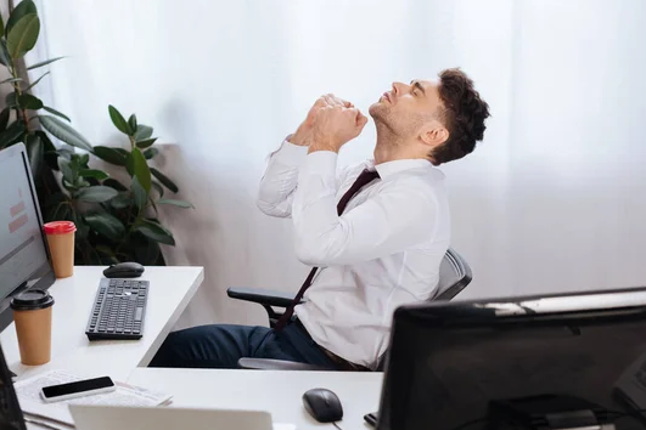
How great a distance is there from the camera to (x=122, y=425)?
1309 millimetres

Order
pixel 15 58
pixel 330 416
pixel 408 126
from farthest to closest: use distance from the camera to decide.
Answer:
pixel 15 58
pixel 408 126
pixel 330 416

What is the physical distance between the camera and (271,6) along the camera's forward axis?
301 cm

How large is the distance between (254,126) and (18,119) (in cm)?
83

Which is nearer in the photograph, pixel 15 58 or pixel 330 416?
pixel 330 416

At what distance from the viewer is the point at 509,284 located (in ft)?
10.5

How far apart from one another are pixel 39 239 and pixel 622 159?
199 centimetres

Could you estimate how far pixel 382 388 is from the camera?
1.03 meters

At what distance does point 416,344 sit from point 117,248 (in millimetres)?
2262

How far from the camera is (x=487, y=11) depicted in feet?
9.65

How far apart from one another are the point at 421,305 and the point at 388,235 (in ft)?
3.27

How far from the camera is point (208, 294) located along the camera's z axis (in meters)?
3.36

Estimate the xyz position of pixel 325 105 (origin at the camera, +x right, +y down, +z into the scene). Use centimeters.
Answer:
(1, -29, 225)

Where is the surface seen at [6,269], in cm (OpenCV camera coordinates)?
(-72, 12, 195)

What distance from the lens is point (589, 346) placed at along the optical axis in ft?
3.32

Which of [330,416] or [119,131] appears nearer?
[330,416]

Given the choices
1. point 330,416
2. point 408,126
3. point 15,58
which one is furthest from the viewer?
point 15,58

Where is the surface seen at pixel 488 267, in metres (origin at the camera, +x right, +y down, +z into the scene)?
(0.62, 0.20, 3.20)

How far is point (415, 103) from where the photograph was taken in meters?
2.18

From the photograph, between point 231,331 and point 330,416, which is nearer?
point 330,416

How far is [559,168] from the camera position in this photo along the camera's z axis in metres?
3.05

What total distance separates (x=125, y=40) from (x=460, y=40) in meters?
1.20

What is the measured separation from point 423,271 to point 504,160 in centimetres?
112
